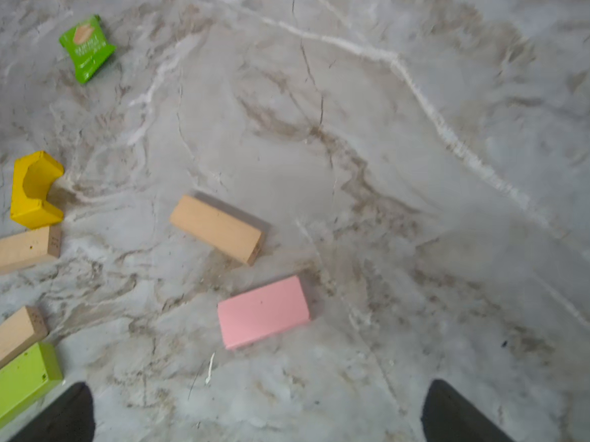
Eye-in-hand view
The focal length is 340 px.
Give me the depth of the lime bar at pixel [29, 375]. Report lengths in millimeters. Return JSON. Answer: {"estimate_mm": 240}
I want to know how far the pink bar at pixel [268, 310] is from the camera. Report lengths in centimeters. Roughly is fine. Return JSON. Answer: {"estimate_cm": 23}
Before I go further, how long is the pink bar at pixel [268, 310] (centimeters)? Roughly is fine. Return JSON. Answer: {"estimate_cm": 6}
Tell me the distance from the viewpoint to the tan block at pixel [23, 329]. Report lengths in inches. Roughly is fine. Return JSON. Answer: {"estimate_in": 10}
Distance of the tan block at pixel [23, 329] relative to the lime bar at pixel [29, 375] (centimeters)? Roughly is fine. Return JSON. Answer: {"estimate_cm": 3}
